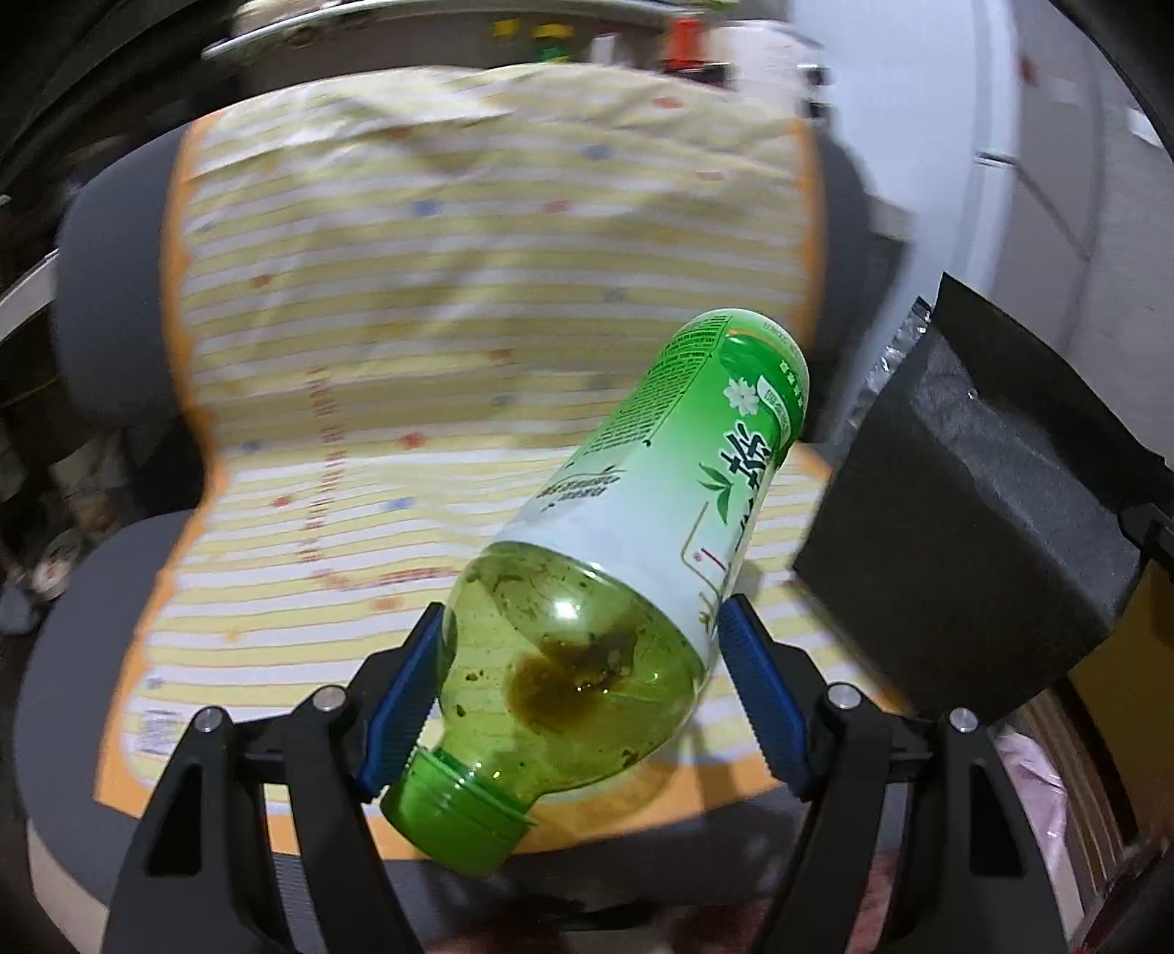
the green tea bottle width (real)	0.057 m
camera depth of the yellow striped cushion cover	0.310 m
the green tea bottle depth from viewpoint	0.086 m
